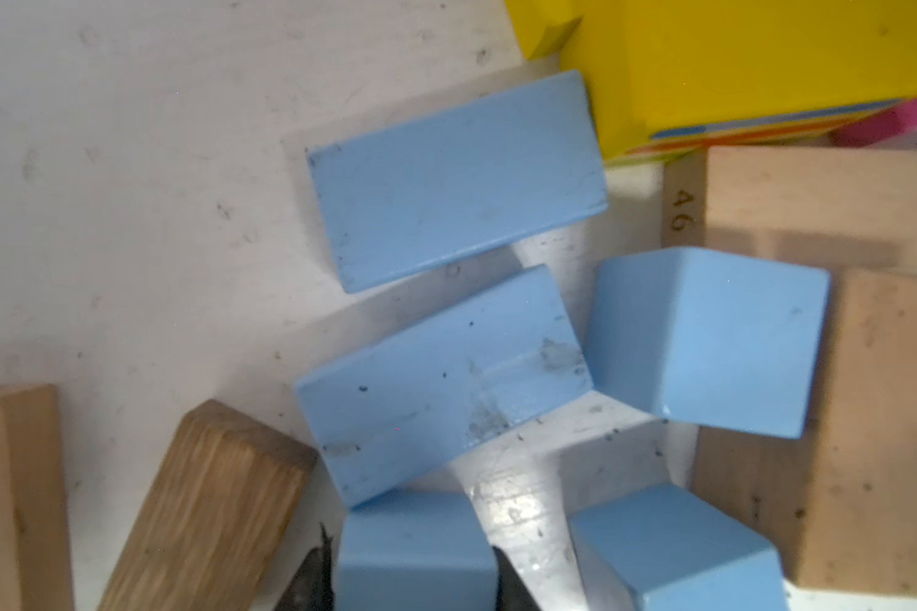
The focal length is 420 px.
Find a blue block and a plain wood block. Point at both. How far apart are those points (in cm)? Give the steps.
Blue block: pixel (434, 189), depth ~ 8.7 cm
Plain wood block: pixel (225, 492), depth ~ 8.9 cm
Difference in the image plane ~ 7.5 cm
Depth difference = 8.9 - 8.7 = 0.2 cm
Straight-line distance = sqrt(difference in the image plane**2 + depth difference**2) = sqrt(7.5**2 + 0.2**2) = 7.5 cm
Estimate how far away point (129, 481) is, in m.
0.10
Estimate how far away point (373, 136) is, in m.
0.09
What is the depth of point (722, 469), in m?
0.10
